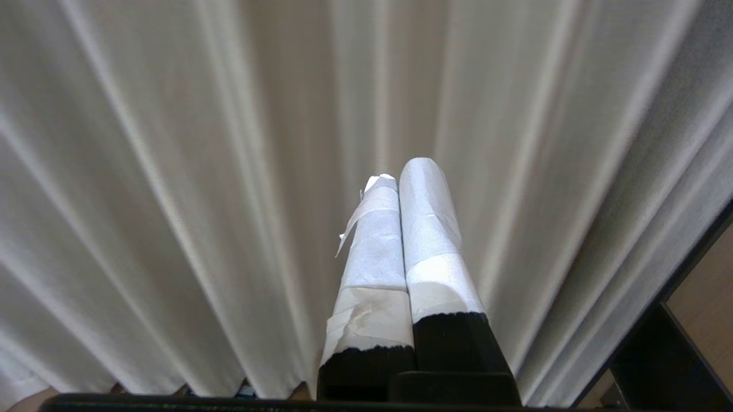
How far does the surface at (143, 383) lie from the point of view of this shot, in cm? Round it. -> 111 cm
